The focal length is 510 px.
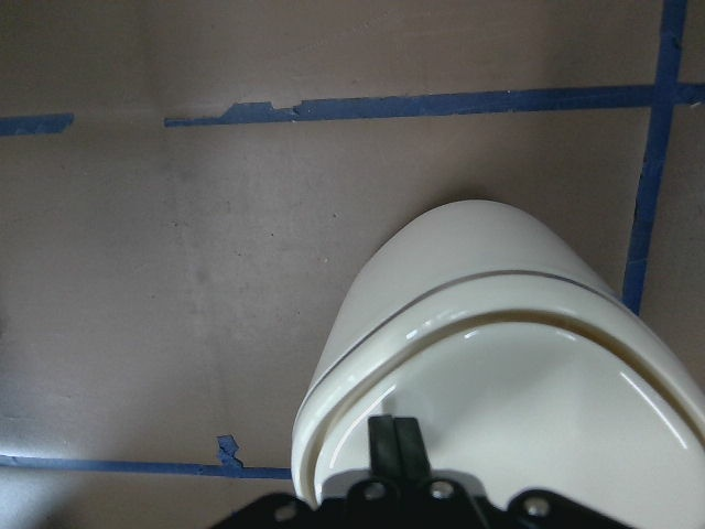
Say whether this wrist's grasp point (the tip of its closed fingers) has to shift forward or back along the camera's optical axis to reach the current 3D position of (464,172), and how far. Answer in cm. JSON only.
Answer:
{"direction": "forward", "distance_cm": 10.2}

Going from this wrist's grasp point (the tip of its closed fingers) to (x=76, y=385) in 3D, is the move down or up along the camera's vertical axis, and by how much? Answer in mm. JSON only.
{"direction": "down", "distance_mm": 24}

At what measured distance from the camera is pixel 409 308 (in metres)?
0.158

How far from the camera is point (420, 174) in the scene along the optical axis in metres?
0.265

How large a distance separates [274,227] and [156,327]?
0.346ft

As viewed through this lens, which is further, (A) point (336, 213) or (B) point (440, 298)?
(A) point (336, 213)

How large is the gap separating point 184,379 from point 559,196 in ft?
0.825

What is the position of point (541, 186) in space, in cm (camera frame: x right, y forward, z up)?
(9.5, 26.0, 3.9)

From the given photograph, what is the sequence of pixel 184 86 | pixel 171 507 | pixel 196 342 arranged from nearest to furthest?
pixel 184 86
pixel 196 342
pixel 171 507

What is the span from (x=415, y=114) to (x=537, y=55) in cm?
6.1

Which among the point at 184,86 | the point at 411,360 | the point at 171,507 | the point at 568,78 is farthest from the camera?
the point at 171,507

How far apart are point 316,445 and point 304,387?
0.159m

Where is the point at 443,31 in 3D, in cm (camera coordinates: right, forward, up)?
(4.1, 24.0, 10.9)

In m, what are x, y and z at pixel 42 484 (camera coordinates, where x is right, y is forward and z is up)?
(-0.237, 0.386, -0.167)

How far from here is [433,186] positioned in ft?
0.875

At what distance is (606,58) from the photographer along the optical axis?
0.773 feet

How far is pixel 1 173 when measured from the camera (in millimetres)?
296

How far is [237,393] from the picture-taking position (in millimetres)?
332

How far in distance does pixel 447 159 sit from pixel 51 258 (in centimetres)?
24.4

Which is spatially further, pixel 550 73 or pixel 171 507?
pixel 171 507

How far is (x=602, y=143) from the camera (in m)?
0.249

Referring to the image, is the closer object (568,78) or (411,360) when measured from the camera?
(411,360)

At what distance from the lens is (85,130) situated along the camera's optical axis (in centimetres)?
28.0

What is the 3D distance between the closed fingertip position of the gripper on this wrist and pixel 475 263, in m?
0.064

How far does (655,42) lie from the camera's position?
0.231 meters

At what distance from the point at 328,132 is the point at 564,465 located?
0.605 ft

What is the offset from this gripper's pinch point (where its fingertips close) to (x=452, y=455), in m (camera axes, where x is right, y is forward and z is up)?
(0.019, 0.003, -0.003)
